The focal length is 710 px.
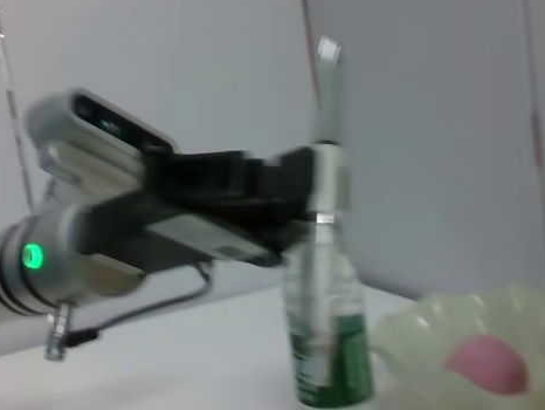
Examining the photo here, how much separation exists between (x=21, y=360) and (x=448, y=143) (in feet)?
1.737

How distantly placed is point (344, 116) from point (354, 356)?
1.584ft

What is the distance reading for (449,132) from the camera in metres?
0.751

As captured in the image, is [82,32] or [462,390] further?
[82,32]

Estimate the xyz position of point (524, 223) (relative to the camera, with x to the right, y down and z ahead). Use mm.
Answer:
(237, 17, 678)

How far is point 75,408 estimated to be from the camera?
25.49 inches

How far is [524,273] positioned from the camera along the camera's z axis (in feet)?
2.266

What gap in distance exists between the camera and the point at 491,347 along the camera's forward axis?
0.536m

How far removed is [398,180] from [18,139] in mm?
458

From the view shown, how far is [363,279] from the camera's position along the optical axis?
97.5cm

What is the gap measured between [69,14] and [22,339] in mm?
397

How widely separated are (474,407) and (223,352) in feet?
1.066

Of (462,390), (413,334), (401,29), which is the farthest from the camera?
(401,29)

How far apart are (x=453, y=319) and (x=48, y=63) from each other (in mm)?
547

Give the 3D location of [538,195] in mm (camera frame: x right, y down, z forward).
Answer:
(242, -9, 656)

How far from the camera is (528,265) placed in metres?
0.684

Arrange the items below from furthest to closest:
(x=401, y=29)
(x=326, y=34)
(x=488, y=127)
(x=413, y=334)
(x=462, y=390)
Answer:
(x=326, y=34)
(x=401, y=29)
(x=488, y=127)
(x=413, y=334)
(x=462, y=390)

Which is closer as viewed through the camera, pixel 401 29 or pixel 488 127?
pixel 488 127

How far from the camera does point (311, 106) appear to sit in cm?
99.0

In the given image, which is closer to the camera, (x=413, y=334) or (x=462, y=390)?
(x=462, y=390)

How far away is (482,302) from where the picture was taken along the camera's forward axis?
2.115 ft

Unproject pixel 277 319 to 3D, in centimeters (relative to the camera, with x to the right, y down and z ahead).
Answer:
(0.6, 13.4, 83.9)

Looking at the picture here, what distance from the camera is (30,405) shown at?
66.6 cm
